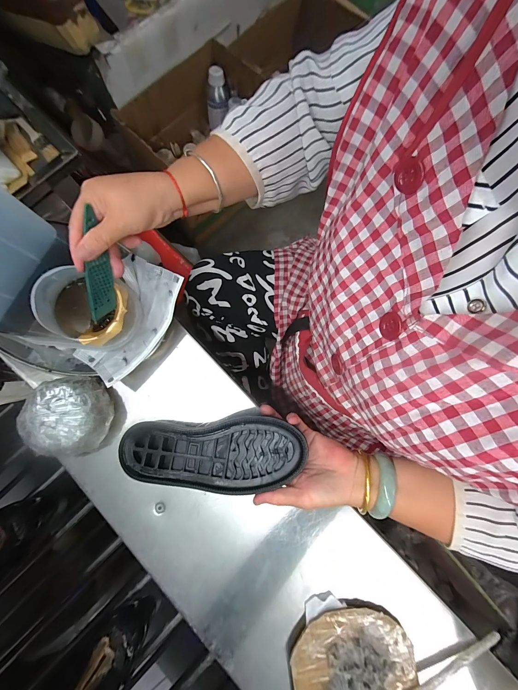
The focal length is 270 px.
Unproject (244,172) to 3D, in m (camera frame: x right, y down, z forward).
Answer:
(-0.016, -0.189, 0.299)

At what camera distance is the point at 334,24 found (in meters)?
1.15

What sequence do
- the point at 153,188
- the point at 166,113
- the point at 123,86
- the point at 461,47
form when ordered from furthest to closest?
the point at 166,113, the point at 123,86, the point at 153,188, the point at 461,47

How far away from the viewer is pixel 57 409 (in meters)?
0.32

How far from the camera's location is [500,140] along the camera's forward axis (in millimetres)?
164

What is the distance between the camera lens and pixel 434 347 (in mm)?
203

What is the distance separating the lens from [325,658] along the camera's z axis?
0.32 metres

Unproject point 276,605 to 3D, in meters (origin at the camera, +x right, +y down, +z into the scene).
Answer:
(0.022, 0.326, 0.341)

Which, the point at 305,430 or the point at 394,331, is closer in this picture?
the point at 394,331

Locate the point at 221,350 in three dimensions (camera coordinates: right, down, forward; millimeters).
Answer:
(-70, 10, 511)

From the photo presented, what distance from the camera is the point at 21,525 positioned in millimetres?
351

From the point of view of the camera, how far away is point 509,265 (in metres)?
0.17

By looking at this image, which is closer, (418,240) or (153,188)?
(418,240)

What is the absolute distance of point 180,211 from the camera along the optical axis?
11.69 inches

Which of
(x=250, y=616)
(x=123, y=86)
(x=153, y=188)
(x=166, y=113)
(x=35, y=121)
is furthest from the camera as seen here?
(x=166, y=113)

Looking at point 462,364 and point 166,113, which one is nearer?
point 462,364

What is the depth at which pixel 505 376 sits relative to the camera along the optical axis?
0.17m

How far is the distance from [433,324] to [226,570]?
0.38 metres

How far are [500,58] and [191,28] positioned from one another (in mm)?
1121

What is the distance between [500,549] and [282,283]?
0.43m

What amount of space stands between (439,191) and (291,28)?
1459 millimetres

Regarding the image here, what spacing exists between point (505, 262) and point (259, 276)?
35.5cm

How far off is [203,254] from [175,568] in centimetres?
105.2
